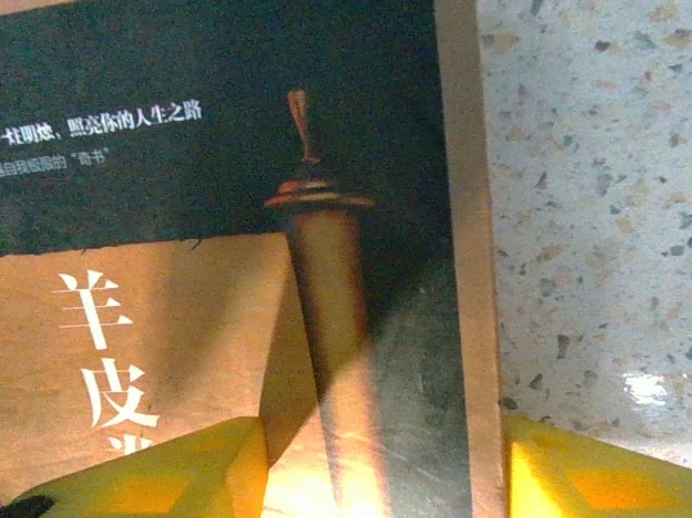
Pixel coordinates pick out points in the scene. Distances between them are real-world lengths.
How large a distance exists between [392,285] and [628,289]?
0.041 m

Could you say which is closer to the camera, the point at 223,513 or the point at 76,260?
the point at 223,513

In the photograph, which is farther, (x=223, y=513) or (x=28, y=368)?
(x=28, y=368)

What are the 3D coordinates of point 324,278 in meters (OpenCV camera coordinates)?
(-0.003, 0.003, 0.082)

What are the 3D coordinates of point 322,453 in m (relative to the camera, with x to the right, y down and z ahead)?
(-0.004, 0.035, 0.092)

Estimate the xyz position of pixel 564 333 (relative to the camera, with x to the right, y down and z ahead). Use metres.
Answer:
(0.039, 0.013, 0.088)

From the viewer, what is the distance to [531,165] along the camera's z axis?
0.266 ft

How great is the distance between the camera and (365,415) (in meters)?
0.088

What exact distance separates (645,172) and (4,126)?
106 mm

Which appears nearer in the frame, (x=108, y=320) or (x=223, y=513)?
(x=223, y=513)

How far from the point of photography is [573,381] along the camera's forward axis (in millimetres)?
90

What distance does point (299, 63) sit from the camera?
0.073 m

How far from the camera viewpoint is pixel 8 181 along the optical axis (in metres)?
0.089

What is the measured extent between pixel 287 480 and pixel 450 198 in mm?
62

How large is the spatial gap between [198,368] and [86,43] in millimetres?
57

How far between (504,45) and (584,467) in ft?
0.209

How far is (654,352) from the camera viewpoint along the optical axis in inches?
3.36

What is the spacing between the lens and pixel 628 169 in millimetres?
78

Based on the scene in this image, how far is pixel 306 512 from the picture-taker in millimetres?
97

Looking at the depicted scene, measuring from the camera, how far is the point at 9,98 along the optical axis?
8.5 cm

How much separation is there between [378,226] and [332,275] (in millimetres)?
11
